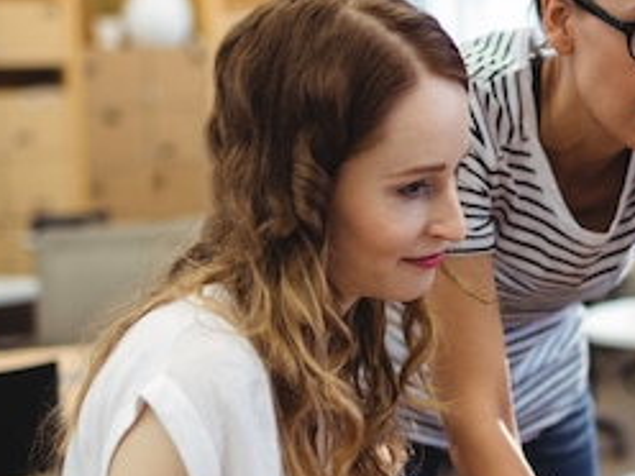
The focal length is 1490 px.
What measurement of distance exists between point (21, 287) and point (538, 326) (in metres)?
3.15

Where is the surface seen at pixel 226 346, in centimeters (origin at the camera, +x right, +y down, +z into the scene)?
(-6, 8, 107)

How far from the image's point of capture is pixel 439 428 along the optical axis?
70.7 inches

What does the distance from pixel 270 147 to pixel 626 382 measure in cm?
569

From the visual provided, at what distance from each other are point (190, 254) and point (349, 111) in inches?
7.4

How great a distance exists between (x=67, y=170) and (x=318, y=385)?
7.37m

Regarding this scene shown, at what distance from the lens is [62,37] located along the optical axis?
8.34 meters

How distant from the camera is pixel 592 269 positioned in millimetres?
1690

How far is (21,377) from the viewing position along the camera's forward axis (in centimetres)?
265

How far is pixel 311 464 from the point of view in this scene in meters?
1.10

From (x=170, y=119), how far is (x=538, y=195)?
6.90m

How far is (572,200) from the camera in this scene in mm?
1656

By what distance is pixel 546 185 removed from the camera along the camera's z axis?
1.59 meters

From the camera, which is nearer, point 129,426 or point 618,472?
point 129,426

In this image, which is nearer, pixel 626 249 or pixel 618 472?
pixel 626 249

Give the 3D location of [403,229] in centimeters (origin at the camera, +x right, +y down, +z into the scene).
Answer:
(6, -1, 112)

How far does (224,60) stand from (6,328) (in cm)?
455

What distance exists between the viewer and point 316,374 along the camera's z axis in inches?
43.1

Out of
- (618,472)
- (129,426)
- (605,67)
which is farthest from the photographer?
(618,472)

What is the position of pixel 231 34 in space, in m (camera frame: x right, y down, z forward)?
(-0.07, -0.16, 1.17)

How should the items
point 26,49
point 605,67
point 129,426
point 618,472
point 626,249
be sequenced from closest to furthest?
point 129,426, point 605,67, point 626,249, point 618,472, point 26,49

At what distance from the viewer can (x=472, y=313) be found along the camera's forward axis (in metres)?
1.46

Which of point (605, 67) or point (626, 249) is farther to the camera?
point (626, 249)
